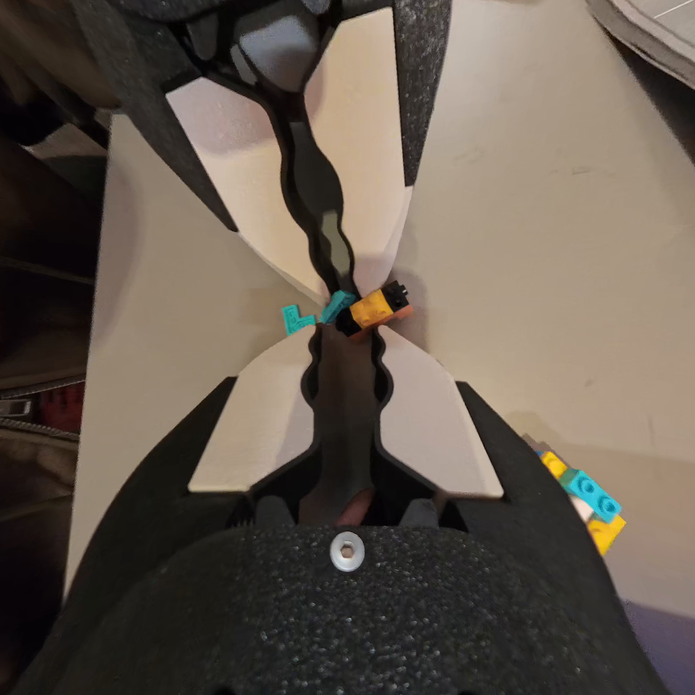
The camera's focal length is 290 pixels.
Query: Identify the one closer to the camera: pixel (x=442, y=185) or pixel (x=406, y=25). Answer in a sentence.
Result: Between pixel (x=442, y=185) and pixel (x=406, y=25), the one more in the foreground is pixel (x=406, y=25).
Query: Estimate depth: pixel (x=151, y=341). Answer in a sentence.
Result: In camera coordinates, pixel (x=151, y=341) has a depth of 173 mm.
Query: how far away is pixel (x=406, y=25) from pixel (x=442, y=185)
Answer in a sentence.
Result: The vector from pixel (x=442, y=185) to pixel (x=406, y=25) has a length of 86 mm.
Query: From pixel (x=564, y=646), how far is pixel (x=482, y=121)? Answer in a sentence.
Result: Taking depth into account, pixel (x=564, y=646) and pixel (x=482, y=121) are 196 mm apart.
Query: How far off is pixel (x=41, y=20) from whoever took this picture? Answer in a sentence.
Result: The estimated depth of pixel (x=41, y=20) from the camera is 150 mm.
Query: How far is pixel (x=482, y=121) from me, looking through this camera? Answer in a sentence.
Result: From the viewpoint of this photo, pixel (x=482, y=121) is 150 mm away.
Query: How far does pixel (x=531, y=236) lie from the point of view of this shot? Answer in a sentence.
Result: The picture puts pixel (x=531, y=236) at a depth of 139 mm.
